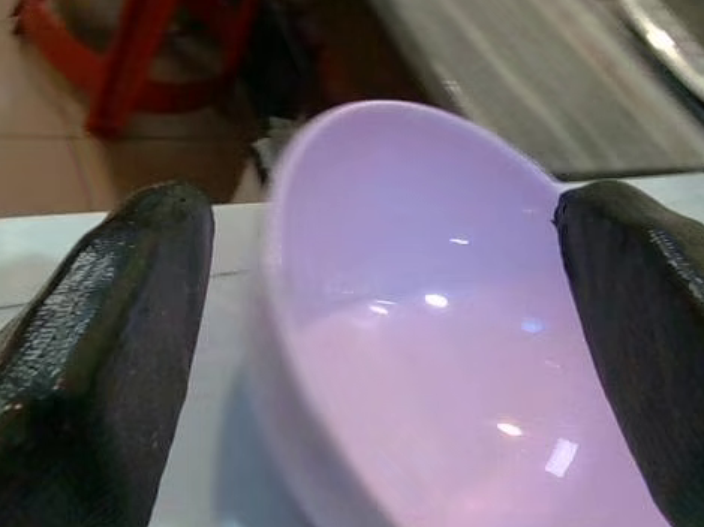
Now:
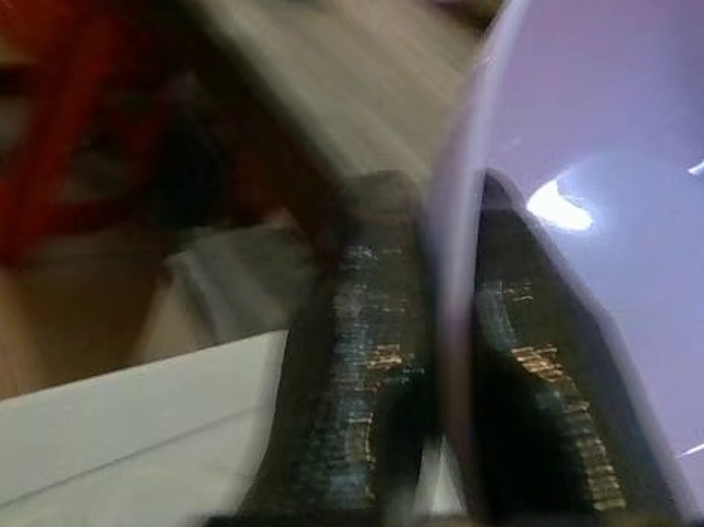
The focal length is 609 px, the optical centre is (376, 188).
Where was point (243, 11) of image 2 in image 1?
out of view
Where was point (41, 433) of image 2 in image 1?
hidden
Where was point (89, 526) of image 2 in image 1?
hidden
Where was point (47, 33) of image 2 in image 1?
out of view
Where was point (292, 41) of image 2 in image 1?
out of view
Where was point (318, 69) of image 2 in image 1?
out of view
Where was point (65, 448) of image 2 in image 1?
hidden
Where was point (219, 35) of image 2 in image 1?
out of view
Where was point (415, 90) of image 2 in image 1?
out of view
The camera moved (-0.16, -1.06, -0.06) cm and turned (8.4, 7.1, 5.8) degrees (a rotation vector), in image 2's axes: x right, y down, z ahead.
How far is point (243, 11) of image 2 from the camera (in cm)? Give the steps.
In image 1: out of view, so can't triangulate
Estimated depth: about 48.0 cm
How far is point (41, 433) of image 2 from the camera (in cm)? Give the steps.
In image 1: hidden, so can't triangulate
Estimated depth: about 16.0 cm
